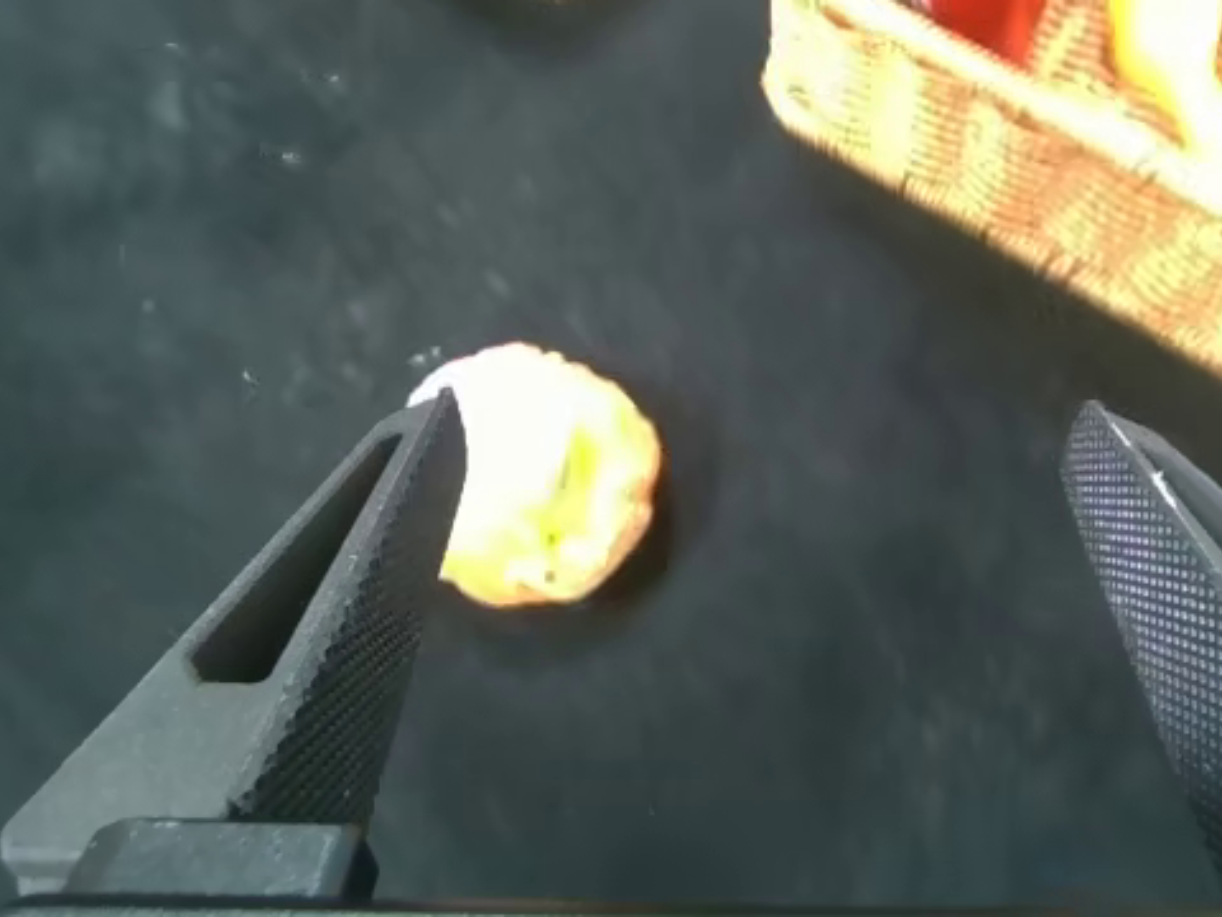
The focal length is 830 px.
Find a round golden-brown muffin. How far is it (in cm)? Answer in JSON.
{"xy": [563, 449], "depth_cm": 22.7}
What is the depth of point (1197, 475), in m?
0.106
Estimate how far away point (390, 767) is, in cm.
25.0
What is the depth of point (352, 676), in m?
0.088
